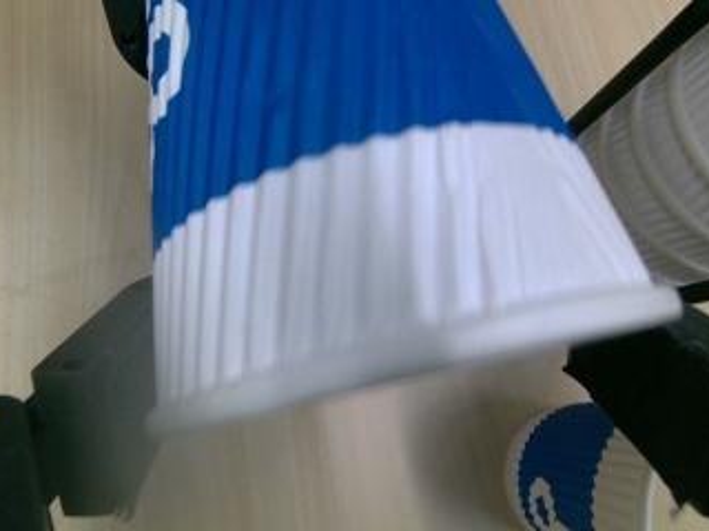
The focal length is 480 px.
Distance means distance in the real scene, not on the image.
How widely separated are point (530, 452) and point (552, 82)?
0.611 ft

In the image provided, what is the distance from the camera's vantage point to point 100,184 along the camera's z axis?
0.667ft

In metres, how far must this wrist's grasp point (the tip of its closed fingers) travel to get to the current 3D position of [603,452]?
0.09

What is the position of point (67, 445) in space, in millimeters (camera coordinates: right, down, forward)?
(-38, 24, 62)

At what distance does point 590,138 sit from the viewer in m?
0.16

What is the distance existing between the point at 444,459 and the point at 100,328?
6.57 inches

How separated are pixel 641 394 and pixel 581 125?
4.50 inches

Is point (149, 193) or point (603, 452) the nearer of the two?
point (603, 452)

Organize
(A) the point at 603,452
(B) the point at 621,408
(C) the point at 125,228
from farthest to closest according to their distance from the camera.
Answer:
(C) the point at 125,228
(A) the point at 603,452
(B) the point at 621,408

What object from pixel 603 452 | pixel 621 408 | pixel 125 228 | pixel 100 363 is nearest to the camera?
pixel 100 363

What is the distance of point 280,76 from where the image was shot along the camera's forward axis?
0.06m

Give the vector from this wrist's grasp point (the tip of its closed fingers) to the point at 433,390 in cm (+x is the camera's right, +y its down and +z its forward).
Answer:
(2.8, 4.7, 9.4)

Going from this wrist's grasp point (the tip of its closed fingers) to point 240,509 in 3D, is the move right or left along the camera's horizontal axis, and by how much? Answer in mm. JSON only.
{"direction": "left", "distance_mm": 49}

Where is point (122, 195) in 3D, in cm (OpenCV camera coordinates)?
(-10.0, -3.0, 20.4)

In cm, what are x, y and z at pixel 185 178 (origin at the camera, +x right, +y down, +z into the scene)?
(-2.4, -1.2, 6.6)

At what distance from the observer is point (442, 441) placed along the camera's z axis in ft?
0.66

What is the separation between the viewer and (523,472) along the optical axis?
0.593 ft

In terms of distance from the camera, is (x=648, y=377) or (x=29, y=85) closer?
(x=648, y=377)

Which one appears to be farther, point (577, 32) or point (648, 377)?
point (577, 32)

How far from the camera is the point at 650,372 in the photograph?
0.08 meters

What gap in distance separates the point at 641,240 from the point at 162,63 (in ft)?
0.49

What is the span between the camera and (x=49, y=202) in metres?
0.20

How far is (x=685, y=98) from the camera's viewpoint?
12.7cm

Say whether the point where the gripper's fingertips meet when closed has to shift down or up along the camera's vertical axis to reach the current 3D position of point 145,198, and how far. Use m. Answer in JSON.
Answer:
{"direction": "up", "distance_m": 0.036}

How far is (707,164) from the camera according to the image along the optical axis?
12.7 cm

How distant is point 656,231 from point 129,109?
213 mm

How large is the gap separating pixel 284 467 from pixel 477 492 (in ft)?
0.26
